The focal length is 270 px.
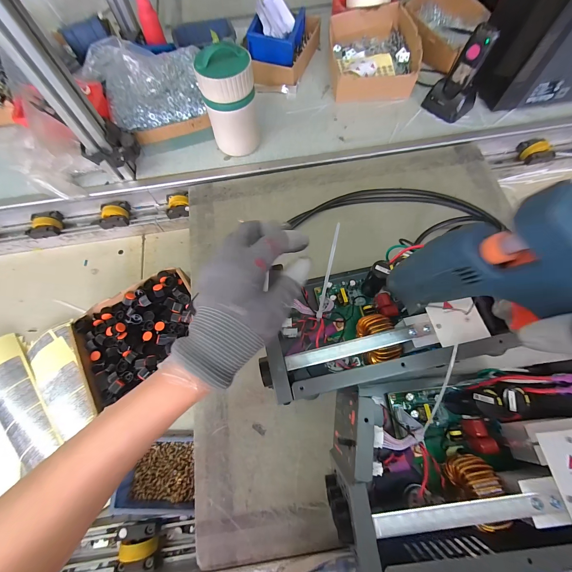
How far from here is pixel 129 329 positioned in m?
0.480

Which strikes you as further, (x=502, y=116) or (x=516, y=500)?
(x=502, y=116)

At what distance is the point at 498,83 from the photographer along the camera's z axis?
1.841ft

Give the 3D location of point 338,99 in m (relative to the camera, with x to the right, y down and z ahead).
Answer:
(0.119, -0.424, 0.617)

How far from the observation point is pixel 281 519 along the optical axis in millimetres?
340

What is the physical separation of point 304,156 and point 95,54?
43.7 centimetres

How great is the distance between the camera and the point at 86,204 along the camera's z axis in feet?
1.883

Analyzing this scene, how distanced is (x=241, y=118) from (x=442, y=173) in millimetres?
400

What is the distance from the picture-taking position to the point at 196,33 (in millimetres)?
650

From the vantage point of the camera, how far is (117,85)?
563 mm

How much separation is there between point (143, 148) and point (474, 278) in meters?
0.621

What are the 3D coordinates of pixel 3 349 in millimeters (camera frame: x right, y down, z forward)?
(-519, 117, 498)

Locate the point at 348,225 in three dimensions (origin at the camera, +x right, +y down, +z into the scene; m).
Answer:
(0.110, -0.106, 0.478)

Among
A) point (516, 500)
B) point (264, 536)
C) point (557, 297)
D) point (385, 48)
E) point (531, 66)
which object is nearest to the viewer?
point (557, 297)

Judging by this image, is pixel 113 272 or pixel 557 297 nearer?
pixel 557 297

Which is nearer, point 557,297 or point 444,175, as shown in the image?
point 557,297

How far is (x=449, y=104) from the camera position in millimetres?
572

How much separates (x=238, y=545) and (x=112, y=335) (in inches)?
14.49

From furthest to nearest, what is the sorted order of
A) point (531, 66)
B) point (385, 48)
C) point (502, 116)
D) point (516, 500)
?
point (385, 48), point (502, 116), point (531, 66), point (516, 500)

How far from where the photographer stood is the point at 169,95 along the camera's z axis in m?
0.540

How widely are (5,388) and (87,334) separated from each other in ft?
0.513

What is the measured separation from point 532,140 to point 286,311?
740 millimetres

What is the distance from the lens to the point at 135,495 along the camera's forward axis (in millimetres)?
402
